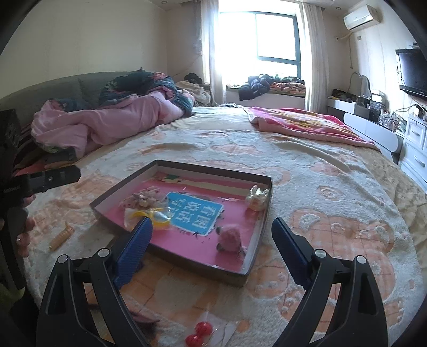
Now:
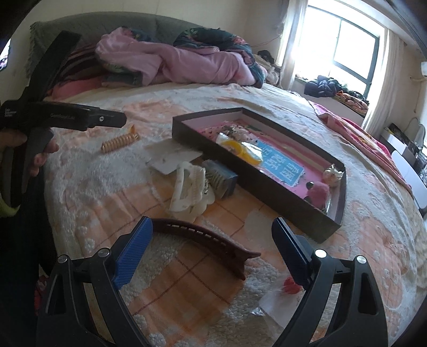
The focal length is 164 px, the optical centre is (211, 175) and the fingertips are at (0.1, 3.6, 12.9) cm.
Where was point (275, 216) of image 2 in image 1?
[184, 276]
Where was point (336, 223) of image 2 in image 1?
[241, 273]
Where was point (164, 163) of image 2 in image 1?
[90, 252]
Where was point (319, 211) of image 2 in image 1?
[218, 268]
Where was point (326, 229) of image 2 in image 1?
[236, 279]
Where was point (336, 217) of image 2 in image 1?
[253, 259]
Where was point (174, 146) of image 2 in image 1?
[98, 231]
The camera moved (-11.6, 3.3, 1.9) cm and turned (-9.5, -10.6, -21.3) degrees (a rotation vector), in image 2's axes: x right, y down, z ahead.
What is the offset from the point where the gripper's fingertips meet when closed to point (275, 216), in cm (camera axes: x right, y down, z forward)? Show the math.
In image 1: (184, 276)
Lens distortion: too large to triangulate
Estimated depth ~ 18.4 cm
Right of the camera ~ 7.7 cm
Down from the camera ~ 5.0 cm
From the fingertips = (right, down, depth) - fingertips = (7.7, 5.0, 18.4) - (0.1, 3.6, 12.9) = (7.6, 1.4, 5.5) cm
Would the fingertips close on that exact spot? no
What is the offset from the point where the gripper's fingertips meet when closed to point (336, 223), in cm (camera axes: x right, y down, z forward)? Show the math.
In image 1: (241, 273)
Lens distortion: too large to triangulate
Estimated depth ~ 13.8 cm
Right of the camera ~ 13.9 cm
Down from the camera ~ 5.3 cm
From the fingertips = (right, down, depth) - fingertips = (13.9, 5.3, 13.8) - (0.1, 3.6, 12.9) = (13.8, 1.7, 0.9) cm
Would the fingertips close on that exact spot? no
